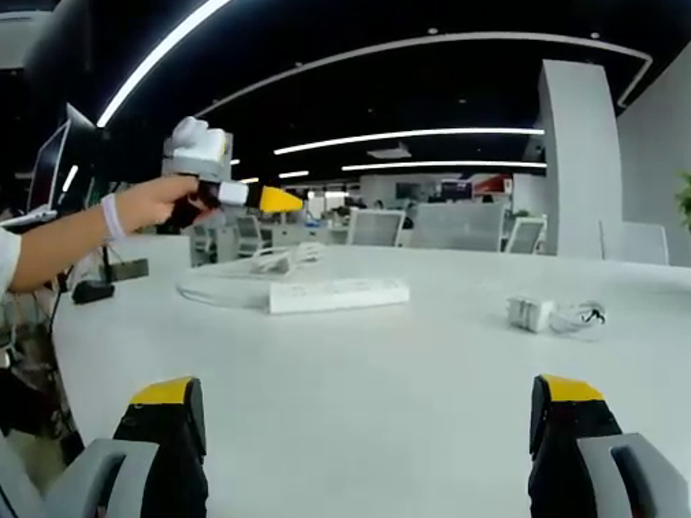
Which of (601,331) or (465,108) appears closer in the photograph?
(601,331)

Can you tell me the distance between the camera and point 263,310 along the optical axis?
15.48 inches

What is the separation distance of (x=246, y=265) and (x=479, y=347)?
633mm

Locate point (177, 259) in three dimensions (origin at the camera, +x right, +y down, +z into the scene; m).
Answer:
(-1.311, 0.002, 1.981)

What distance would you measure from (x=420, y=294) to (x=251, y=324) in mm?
278

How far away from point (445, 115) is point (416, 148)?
823mm

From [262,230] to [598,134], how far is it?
3.872 m

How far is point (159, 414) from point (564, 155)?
2939 mm

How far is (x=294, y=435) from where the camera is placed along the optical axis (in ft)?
0.506

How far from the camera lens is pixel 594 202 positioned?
1.853 metres

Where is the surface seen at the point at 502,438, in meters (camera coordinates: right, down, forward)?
(0.094, 0.111, 0.133)

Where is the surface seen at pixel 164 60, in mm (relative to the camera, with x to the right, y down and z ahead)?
(-2178, -2293, 2290)

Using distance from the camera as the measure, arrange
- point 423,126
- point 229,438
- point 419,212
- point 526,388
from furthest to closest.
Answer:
point 423,126
point 419,212
point 526,388
point 229,438

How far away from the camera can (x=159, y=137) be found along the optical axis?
4.229 meters

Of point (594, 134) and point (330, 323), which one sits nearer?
point (330, 323)

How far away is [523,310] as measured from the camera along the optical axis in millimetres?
291

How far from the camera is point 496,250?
1.081 meters

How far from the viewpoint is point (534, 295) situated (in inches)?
16.74

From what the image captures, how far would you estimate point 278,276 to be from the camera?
2.025ft

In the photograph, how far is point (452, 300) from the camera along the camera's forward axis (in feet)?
1.428

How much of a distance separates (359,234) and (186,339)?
1798mm

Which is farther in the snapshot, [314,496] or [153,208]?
[153,208]

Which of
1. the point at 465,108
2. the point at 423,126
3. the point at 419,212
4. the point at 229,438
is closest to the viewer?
the point at 229,438
